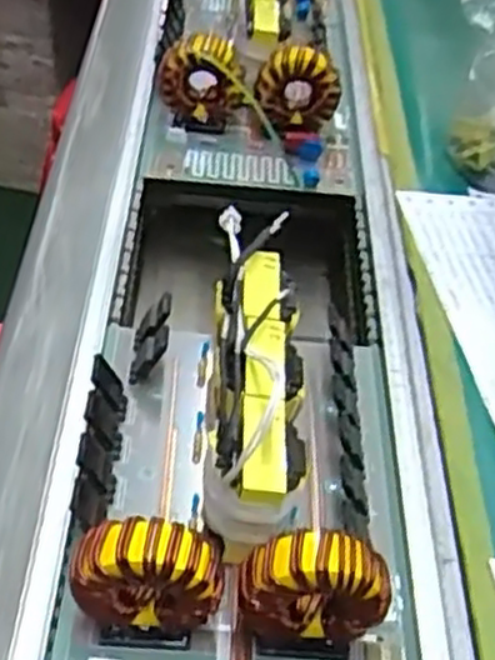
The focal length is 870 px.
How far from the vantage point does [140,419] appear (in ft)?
1.275

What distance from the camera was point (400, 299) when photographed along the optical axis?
449 mm

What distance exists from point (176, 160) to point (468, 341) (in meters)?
0.226

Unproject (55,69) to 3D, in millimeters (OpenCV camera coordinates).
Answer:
(-338, -450, 1613)

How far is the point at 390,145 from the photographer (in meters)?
0.546

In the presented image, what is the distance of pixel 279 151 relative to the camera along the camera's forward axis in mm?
557

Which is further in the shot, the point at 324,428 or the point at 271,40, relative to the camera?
the point at 271,40

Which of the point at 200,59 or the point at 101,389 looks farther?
the point at 200,59

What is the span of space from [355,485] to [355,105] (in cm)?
32.5

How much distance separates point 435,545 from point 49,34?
4.680ft

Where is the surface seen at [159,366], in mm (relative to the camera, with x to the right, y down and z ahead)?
(-42, 18, 412)

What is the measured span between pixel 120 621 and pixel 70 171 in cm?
28.6

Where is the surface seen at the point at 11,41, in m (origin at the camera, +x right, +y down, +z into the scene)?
(-0.415, -0.497, 1.617)

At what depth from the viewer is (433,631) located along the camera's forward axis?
313mm

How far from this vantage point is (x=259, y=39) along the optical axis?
0.578 metres

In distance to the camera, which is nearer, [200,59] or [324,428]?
[324,428]

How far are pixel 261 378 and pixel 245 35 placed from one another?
1.058 feet

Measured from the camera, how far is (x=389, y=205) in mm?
515

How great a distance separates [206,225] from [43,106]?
1136mm

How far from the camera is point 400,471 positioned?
37.1 centimetres

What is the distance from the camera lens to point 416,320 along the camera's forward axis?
1.409ft
